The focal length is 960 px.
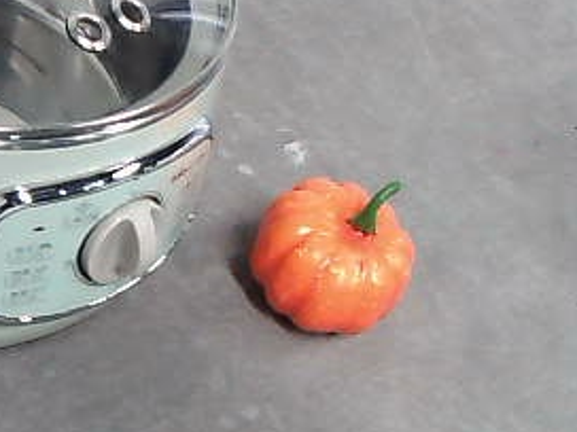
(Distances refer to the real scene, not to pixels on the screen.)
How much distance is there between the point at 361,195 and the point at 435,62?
22.1 cm

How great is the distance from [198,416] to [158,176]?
0.122 metres

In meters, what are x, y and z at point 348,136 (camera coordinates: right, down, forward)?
(0.038, -0.049, 0.610)

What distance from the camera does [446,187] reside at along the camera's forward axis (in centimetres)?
60.8

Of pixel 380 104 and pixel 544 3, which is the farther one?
pixel 544 3

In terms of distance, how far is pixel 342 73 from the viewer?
0.653m

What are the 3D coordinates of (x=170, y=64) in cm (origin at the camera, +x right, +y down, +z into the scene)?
(-4.8, -6.1, 39.9)

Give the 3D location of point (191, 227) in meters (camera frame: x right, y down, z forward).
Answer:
(-0.051, 0.006, 0.511)

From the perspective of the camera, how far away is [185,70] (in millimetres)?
384

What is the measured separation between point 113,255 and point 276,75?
0.902 feet

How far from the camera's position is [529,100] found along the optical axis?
27.96 inches

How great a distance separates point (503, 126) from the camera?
67.6 cm

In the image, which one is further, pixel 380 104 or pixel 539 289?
pixel 380 104

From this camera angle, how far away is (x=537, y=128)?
68.9cm

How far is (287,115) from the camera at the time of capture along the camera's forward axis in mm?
603

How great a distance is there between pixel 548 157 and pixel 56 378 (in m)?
0.388

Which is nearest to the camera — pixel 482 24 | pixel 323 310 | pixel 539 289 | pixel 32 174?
pixel 32 174

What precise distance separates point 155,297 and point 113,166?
132 mm

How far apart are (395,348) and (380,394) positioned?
3.4cm

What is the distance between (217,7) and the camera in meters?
0.417

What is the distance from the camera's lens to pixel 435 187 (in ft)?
1.982

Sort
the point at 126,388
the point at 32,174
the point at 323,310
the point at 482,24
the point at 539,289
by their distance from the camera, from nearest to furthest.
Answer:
the point at 32,174 → the point at 126,388 → the point at 323,310 → the point at 539,289 → the point at 482,24

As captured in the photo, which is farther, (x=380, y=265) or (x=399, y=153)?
(x=399, y=153)
